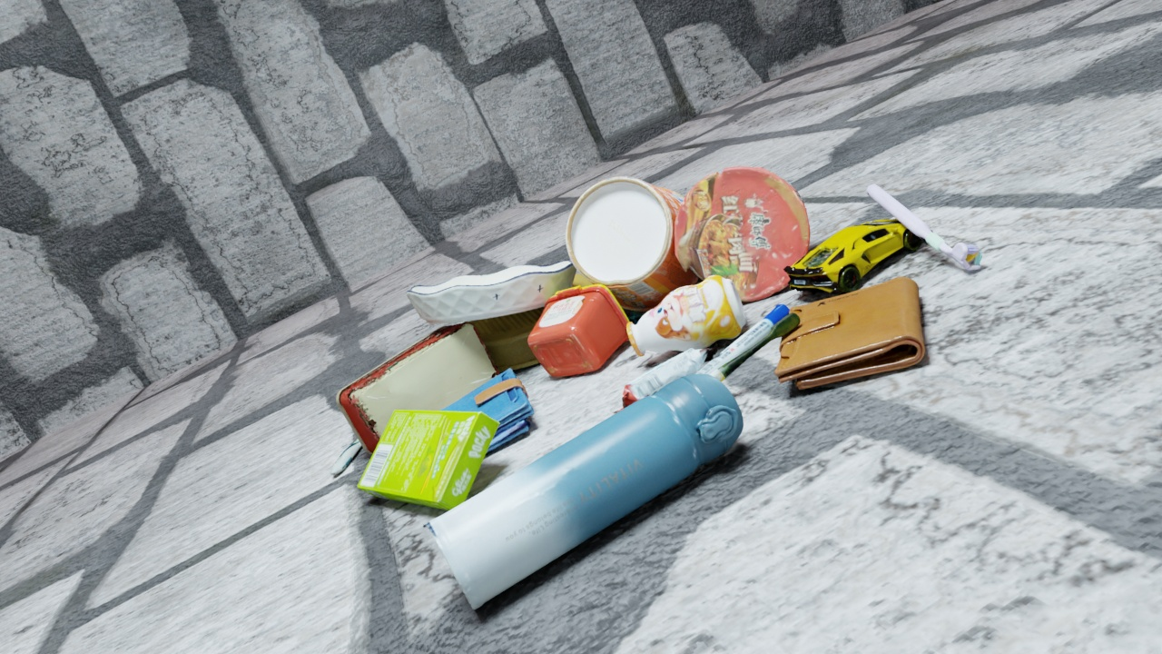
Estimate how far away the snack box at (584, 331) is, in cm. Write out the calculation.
Edges: (527, 338), (627, 338)
Real span parallel to the image plane ≈ 10.7 cm
Apparent span = 627 - 527 = 100 px
Focal length ≈ 830 px
Distance from the camera = focal length · real span / apparent span = 830 · 10.7 / 100 = 88.8 cm
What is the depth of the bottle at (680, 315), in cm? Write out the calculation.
Edges: (629, 340), (741, 300)
Real span parallel to the image plane ≈ 11.3 cm
Apparent span = √((741 - 629)² + (340 - 300)²) = 119 px
Distance from the camera = focal length · real span / apparent span = 830 · 11.3 / 119 = 78.8 cm
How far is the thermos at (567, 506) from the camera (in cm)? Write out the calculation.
Edges: (450, 567), (734, 397)
Real span parallel to the image plane ≈ 22.2 cm
Apparent span = √((734 - 450)² + (567 - 397)²) = 331 px
Distance from the camera = focal length · real span / apparent span = 830 · 22.2 / 331 = 55.7 cm
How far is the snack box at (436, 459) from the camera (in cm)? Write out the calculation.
Edges: (357, 486), (497, 422)
Real span parallel to the image plane ≈ 13.9 cm
Apparent span = √((497 - 357)² + (486 - 422)²) = 154 px
Distance from the camera = focal length · real span / apparent span = 830 · 13.9 / 154 = 74.9 cm
